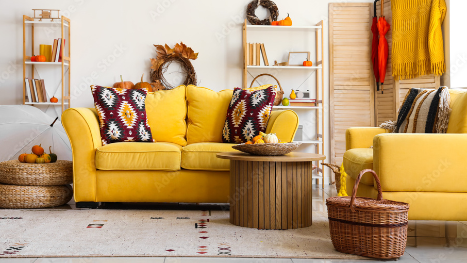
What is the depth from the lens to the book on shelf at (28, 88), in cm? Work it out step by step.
Edges: (26, 77), (30, 102)
True size across the view: about 25.3 cm
Size in the image = sqrt((30 - 26)^2 + (102 - 77)^2) = 25 px
Focal length: about 440 px
Distance from the camera = focal length * true size / size in the image = 440 * 25.3 / 25 = 445.3 cm
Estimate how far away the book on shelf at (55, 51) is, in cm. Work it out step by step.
Edges: (57, 39), (54, 61)
True size across the view: about 23.3 cm
Size in the image = sqrt((57 - 54)^2 + (61 - 39)^2) = 22 px
Distance from the camera = focal length * true size / size in the image = 440 * 23.3 / 22 = 466.0 cm
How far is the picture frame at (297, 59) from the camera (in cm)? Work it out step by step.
Edges: (288, 58), (309, 58)
True size across the view: about 23.0 cm
Size in the image = 309 - 288 = 21 px
Distance from the camera = focal length * true size / size in the image = 440 * 23.0 / 21 = 481.9 cm
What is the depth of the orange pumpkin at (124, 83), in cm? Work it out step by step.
Edges: (113, 85), (133, 85)
True size across the view: about 21.4 cm
Size in the image = 133 - 113 = 20 px
Distance from the camera = focal length * true size / size in the image = 440 * 21.4 / 20 = 470.8 cm
